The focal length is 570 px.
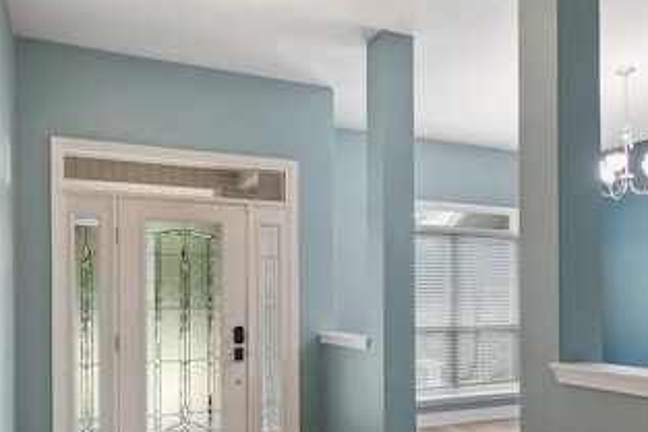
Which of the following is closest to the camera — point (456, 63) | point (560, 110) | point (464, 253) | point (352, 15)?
point (560, 110)

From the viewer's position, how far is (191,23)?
3.65m

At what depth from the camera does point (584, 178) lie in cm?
234

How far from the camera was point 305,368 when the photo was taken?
4.21 meters

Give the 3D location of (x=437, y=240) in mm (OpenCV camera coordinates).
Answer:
(1191, 287, 5980)

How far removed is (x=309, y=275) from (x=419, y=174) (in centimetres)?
214

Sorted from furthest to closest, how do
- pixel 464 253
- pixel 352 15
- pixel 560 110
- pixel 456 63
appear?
pixel 464 253
pixel 456 63
pixel 352 15
pixel 560 110

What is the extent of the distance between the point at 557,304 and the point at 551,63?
98cm

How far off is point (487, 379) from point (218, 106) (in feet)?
13.1

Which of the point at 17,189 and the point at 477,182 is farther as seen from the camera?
the point at 477,182

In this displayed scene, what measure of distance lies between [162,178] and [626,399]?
322 cm

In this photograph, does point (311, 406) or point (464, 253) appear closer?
point (311, 406)

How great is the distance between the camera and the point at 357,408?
372 cm

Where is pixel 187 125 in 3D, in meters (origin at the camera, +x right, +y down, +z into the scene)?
(-0.96, -0.62, 4.14)

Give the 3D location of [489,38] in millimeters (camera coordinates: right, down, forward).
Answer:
(1075, -1127, 3878)

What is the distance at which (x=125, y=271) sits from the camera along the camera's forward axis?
382 centimetres

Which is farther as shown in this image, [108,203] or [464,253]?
[464,253]

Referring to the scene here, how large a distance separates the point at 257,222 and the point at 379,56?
1.42 metres

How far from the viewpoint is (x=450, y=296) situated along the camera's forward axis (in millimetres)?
5976

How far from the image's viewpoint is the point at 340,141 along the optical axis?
5.65 m

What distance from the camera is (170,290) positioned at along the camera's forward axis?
394cm

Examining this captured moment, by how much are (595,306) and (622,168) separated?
2.92m

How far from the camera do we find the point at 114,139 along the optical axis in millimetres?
3930
